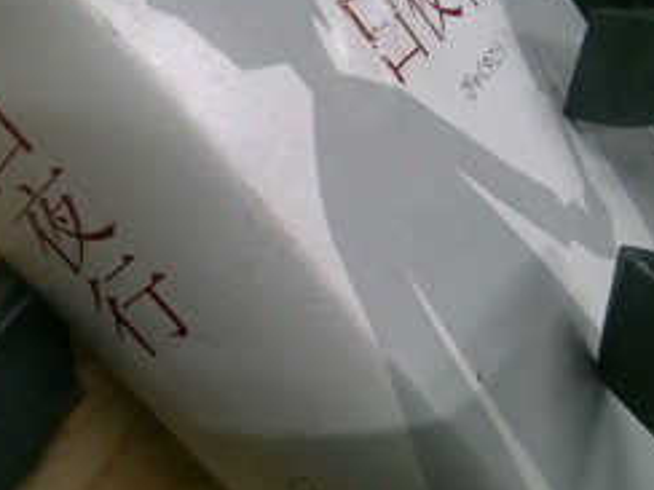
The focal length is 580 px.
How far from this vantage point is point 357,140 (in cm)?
7.9

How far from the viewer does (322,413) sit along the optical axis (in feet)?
0.23

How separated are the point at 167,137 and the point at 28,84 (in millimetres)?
16

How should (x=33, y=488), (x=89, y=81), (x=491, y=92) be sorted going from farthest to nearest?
(x=491, y=92), (x=33, y=488), (x=89, y=81)

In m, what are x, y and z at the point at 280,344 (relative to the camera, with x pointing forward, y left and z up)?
(0.067, 0.006, -0.011)

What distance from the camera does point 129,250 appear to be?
6.4cm

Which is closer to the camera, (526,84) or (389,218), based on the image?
(389,218)

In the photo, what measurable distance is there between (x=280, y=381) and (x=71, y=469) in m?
0.05

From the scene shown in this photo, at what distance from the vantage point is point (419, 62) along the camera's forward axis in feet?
0.31

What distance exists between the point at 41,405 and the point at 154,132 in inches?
1.64

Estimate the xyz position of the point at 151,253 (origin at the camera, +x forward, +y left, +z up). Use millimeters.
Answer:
(64, 20, -1)

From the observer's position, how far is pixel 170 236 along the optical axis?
0.208 ft

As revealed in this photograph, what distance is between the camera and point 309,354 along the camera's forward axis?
0.220 ft

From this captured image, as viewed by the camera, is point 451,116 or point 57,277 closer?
point 57,277

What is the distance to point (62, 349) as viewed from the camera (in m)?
0.08

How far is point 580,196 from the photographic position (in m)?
0.12

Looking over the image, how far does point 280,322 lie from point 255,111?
0.03 meters

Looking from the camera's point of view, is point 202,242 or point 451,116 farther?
point 451,116

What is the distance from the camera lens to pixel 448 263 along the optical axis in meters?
0.08

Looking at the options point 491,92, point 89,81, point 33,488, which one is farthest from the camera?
point 491,92

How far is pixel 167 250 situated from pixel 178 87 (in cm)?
1.8

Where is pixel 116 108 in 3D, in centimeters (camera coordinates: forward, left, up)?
(6.0, 2.3, 1.5)
